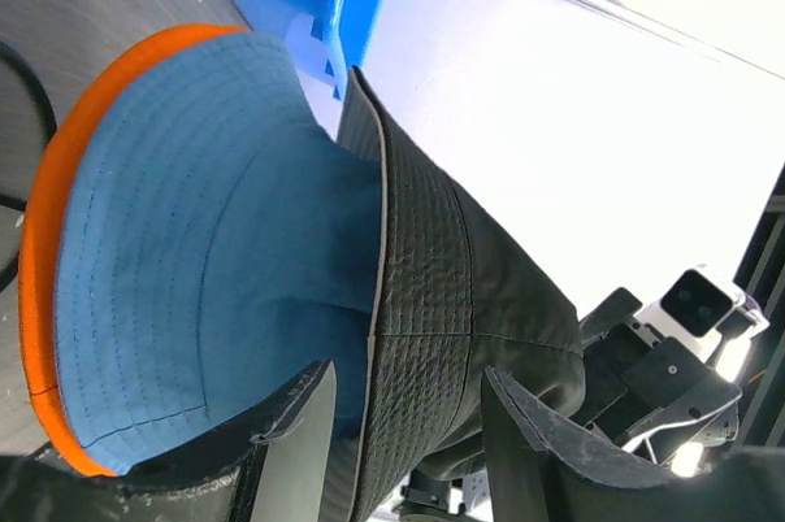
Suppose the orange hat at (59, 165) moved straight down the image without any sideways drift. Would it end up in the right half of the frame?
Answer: no
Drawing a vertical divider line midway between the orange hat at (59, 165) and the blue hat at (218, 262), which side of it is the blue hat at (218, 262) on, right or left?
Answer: right
